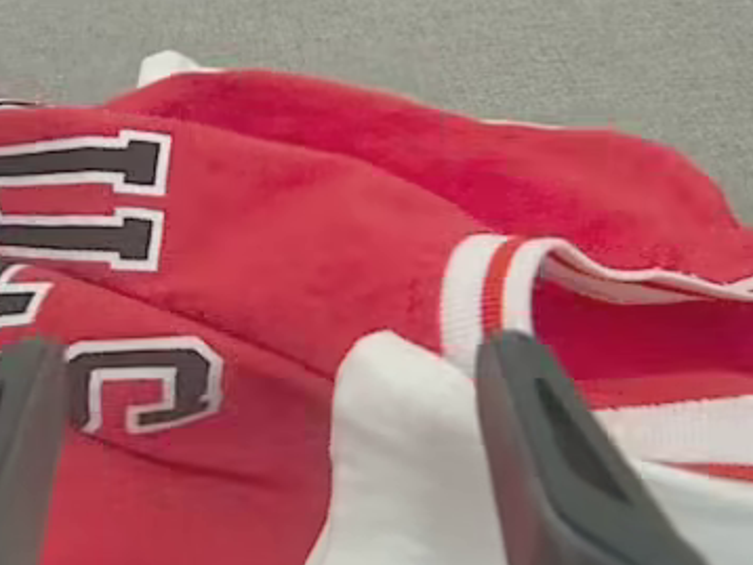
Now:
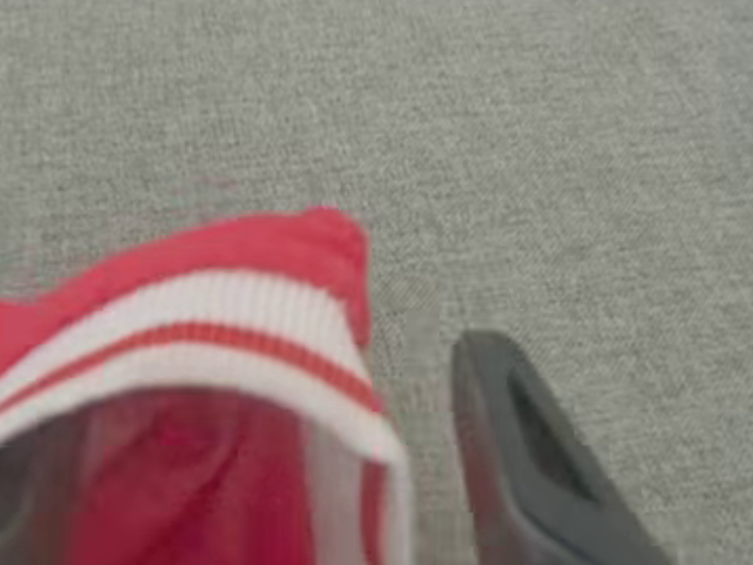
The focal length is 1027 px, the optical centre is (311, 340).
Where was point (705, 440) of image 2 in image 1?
out of view
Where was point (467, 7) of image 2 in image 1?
out of view
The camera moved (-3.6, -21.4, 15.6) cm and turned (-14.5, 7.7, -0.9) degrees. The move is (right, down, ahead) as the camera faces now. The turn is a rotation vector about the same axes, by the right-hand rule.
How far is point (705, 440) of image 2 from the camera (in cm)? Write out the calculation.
Match in image 1: out of view, so can't triangulate
Depth by eye ≈ 15.5 cm
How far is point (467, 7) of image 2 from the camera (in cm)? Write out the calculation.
Match in image 1: out of view, so can't triangulate
Depth by eye ≈ 21.1 cm
